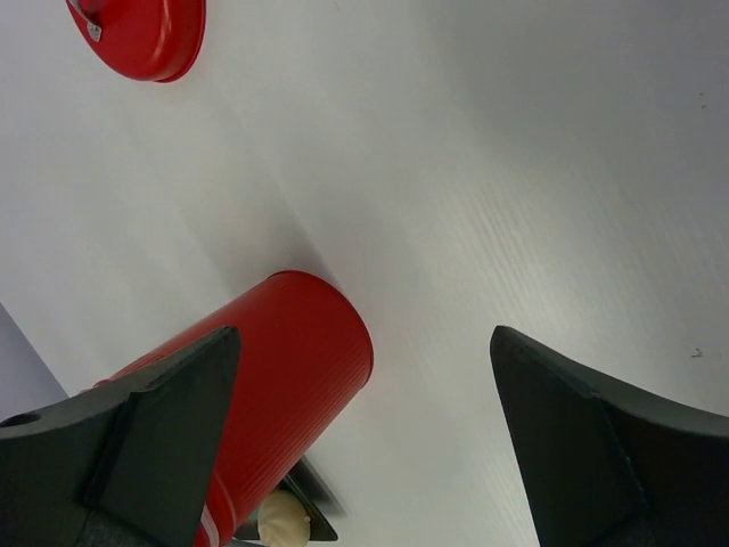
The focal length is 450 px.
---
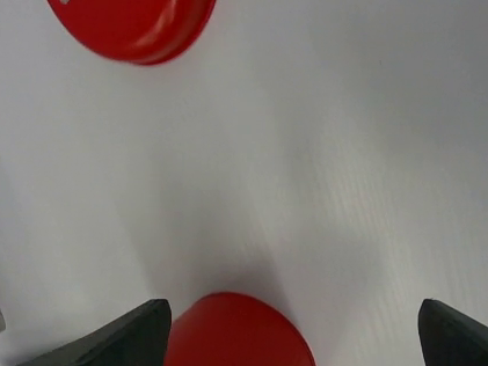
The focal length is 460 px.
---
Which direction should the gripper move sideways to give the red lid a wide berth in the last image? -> Right.
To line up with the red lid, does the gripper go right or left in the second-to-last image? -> Left.
